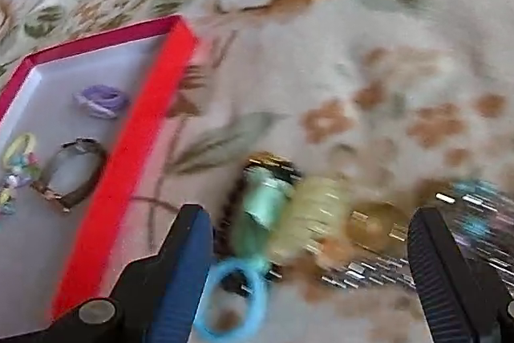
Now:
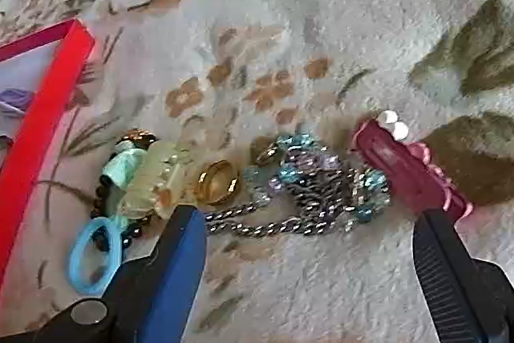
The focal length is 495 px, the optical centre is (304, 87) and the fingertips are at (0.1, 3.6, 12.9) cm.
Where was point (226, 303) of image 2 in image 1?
out of view
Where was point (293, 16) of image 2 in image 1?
[454, 42]
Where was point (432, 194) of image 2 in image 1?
out of view
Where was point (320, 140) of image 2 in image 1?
[501, 189]
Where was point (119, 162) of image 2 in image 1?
[262, 198]
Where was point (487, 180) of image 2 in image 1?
out of view
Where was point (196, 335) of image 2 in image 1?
out of view
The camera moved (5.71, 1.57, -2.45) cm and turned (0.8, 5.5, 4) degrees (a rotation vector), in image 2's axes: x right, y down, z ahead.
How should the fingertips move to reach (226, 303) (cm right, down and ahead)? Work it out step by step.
Match in image 1: out of view, so can't triangulate
Estimated depth ≈ 18.1 cm
Right of the camera ≈ -3.1 cm
Down from the camera ≈ 8.5 cm
Offset = (right, down, depth) - fingertips = (-3.1, 8.5, 18.1) - (0.1, 3.6, 12.9) = (-3.2, 4.9, 5.2) cm
Between the fingers? no
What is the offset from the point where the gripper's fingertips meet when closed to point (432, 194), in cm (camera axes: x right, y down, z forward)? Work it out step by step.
Match in image 1: out of view, so can't triangulate
Estimated depth ≈ 16.7 cm
Right of the camera ≈ 4.5 cm
Down from the camera ≈ 3.8 cm
Offset = (right, down, depth) - fingertips = (4.5, 3.8, 16.7) - (0.1, 3.6, 12.9) = (4.4, 0.2, 3.8) cm
Between the fingers? no
